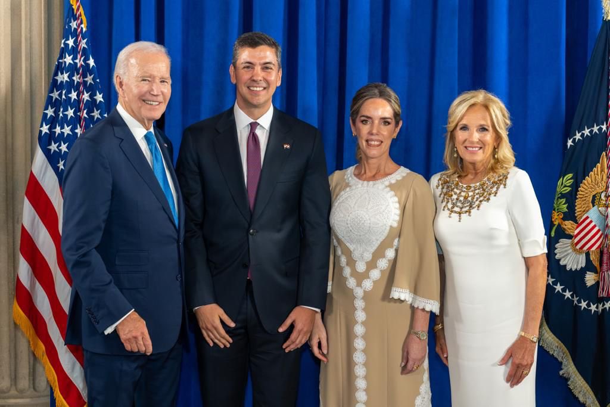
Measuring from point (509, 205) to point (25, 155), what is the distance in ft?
7.15

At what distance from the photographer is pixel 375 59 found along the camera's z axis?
2.71 m

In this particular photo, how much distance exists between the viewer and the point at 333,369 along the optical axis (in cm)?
214

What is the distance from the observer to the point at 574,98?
2623mm

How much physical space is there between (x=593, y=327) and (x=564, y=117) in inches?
38.4

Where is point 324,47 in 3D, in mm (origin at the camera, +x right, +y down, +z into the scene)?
(99, -792, 2730)

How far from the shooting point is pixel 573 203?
242 centimetres

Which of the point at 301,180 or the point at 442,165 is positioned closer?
the point at 301,180

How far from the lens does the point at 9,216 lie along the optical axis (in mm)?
2557

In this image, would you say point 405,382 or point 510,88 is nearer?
point 405,382

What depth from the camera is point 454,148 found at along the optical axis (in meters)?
2.17

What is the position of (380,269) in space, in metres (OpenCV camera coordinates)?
(0.29, 0.25, 2.06)

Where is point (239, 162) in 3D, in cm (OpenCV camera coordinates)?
(-25, -16, 203)

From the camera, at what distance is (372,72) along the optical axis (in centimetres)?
272

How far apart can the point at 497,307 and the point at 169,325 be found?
120cm

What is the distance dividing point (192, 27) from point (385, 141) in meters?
1.21

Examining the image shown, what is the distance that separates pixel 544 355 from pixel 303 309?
136 centimetres

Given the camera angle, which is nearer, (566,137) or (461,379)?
(461,379)

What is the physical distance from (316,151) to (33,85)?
146cm

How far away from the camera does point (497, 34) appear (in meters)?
2.55

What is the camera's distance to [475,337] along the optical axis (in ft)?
6.63
